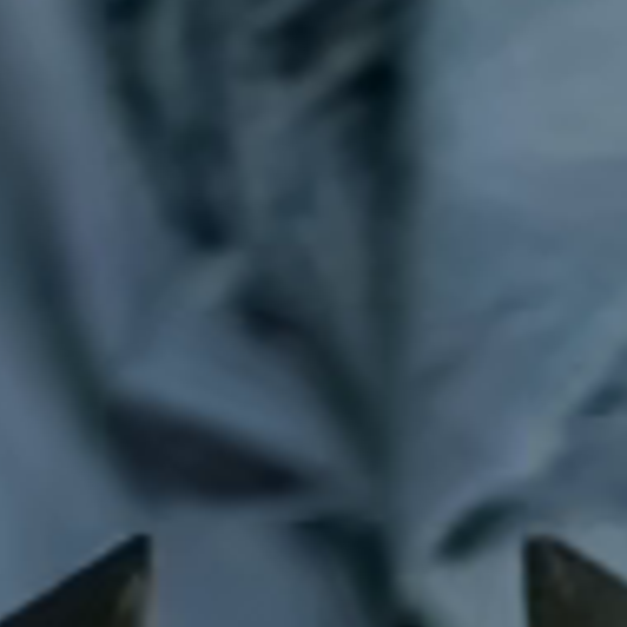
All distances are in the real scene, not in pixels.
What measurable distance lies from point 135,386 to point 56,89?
0.063m

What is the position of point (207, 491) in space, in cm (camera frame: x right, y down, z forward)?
(-2.2, 3.7, 31.2)

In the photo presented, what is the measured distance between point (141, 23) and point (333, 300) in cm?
7.1

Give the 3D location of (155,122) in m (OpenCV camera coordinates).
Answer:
(-0.033, -0.040, 0.315)

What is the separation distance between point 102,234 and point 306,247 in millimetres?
42

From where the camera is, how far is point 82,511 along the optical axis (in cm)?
31.4

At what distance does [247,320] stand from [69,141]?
0.051 m

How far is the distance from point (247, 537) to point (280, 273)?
5.5 centimetres

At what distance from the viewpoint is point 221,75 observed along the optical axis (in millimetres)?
310

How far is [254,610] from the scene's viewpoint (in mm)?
315

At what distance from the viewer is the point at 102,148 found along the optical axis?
1.016ft

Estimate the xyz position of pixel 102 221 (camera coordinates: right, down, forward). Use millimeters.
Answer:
(-43, -19, 309)

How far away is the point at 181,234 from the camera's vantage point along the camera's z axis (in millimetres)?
314

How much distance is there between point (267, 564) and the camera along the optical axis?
0.315 meters

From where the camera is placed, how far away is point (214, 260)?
31.2 cm

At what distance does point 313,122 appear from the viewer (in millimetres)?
310

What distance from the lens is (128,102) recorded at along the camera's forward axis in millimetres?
314

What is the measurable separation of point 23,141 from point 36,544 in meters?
0.083
